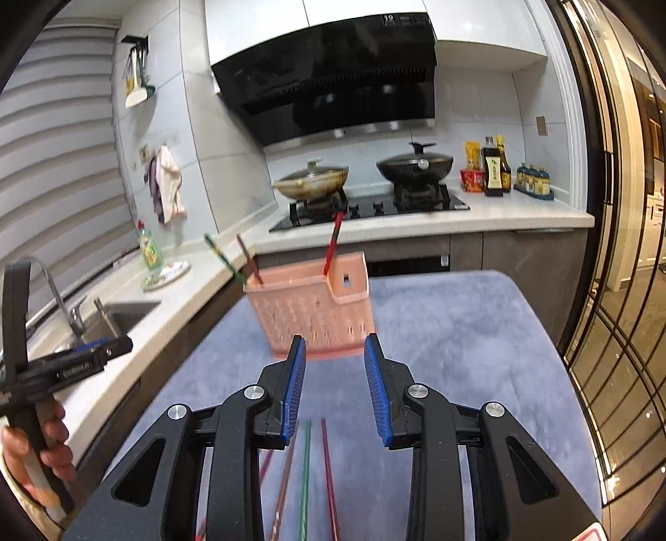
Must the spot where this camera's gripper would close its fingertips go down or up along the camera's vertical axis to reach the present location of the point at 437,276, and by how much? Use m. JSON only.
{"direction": "up", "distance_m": 0.043}

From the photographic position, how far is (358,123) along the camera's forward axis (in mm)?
1071

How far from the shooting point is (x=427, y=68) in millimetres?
718

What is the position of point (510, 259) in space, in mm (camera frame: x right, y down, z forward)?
(615, -69, 750)

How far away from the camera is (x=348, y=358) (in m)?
0.40

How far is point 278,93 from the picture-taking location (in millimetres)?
870

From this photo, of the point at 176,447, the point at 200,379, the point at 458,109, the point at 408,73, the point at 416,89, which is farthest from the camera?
the point at 458,109

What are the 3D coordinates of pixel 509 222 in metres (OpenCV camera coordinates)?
(0.564, -0.184, 0.681)

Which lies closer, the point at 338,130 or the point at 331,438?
the point at 331,438

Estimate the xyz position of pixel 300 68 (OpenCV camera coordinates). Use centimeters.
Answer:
(-13.4, -82.9, 75.4)

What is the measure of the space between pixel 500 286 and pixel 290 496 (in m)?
0.53

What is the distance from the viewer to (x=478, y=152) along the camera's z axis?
1.04m

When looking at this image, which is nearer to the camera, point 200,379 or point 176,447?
point 176,447

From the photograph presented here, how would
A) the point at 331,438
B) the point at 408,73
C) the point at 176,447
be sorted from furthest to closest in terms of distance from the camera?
the point at 408,73, the point at 331,438, the point at 176,447

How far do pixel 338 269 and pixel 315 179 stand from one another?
0.63 meters

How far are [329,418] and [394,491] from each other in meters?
0.14

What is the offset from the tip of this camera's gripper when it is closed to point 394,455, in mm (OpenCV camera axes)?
(67, 163, 109)

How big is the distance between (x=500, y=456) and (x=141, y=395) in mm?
603

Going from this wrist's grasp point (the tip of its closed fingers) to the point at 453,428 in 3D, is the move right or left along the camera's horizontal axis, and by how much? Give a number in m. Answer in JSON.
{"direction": "right", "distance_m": 0.033}

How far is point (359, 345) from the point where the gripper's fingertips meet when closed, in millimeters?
285

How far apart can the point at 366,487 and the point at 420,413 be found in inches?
9.00

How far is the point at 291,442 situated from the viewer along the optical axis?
280 mm

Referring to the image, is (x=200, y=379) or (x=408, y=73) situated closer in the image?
(x=200, y=379)

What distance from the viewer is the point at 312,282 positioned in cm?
34.9

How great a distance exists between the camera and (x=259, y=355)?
1.491 feet

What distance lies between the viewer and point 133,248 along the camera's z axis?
37.98 inches

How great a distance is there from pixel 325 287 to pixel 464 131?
4.049ft
